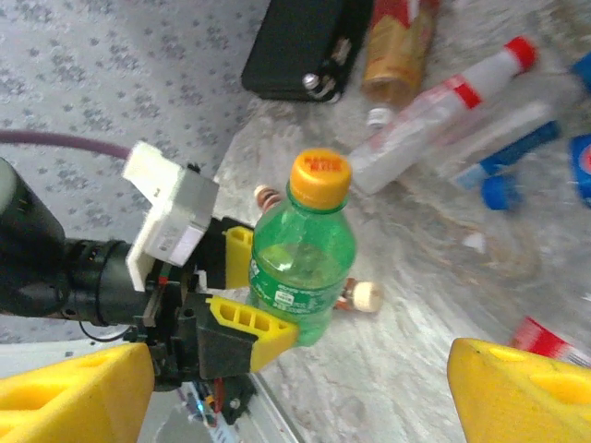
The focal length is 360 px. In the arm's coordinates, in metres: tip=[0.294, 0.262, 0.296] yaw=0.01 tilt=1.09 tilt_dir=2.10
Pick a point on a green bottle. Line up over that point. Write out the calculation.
Green bottle: pixel (303, 263)
Spot straight below the gripper: (552, 374)
Gap right in the image: about -0.060 m
Gap up in the image: about 0.057 m
Image right, in the arm's axes = (cos(yaw), sin(yaw)) = (cos(0.01), sin(0.01)) = (1.000, 0.010)
Image up, in the arm's axes = (-sin(yaw), cos(yaw)) = (-0.010, 1.000)
Move = gap right * image right + gap up * image up = -0.060 * (1.000, 0.010) + 0.057 * (-0.010, 1.000) = (-0.061, 0.056) m
Goal = tip + move = (0.294, 0.262) + (-0.061, 0.056) = (0.233, 0.318) m
Length of the move = sqrt((-0.061)^2 + 0.056^2) = 0.083 m
Lined up to begin with (within 0.02 m)? 0.083 >= 0.02, so no
